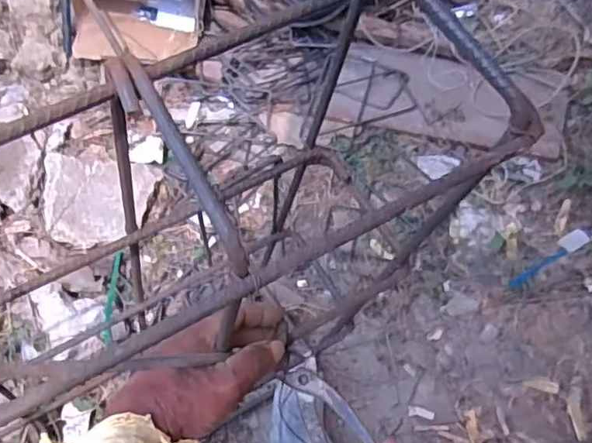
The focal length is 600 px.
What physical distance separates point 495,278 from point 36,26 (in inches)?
36.34

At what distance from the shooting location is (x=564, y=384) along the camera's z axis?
866mm

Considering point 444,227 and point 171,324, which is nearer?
point 171,324

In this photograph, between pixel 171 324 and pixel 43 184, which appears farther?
pixel 43 184

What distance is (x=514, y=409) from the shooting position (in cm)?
84.8

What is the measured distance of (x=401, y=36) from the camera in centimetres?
116.0

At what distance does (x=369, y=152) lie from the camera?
1.058m

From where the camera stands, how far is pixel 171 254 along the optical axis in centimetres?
93.3

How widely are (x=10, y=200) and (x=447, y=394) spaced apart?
0.712 meters

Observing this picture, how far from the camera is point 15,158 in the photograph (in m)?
0.937

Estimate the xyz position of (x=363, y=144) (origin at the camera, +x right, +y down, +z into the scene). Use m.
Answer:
(0.108, -0.125, 1.067)

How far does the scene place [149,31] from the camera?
1100 millimetres

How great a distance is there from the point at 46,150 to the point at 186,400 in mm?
711

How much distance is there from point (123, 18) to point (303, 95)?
0.367m

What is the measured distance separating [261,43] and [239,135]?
0.627ft

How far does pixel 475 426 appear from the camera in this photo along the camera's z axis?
0.828 meters

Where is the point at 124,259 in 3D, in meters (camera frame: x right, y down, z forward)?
(-0.263, 0.060, 0.898)

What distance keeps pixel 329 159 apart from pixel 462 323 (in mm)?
451

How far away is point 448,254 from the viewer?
0.961m

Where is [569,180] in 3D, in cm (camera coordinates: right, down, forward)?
(42.8, -5.9, 103.3)
